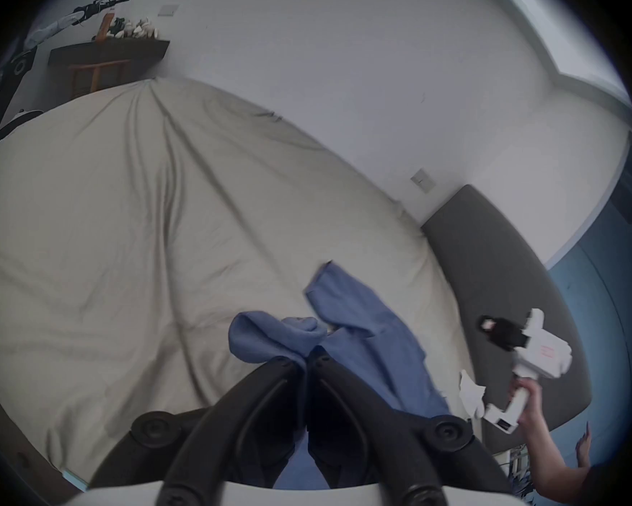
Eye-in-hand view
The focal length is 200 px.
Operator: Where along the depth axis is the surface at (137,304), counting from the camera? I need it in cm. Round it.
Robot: 18
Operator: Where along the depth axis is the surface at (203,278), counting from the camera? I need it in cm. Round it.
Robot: 27
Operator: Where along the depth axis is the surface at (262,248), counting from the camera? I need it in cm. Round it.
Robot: 37
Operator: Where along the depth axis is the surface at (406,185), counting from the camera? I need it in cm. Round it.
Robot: 129
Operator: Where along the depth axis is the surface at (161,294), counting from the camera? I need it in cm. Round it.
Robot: 21
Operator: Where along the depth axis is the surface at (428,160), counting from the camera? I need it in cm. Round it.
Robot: 115
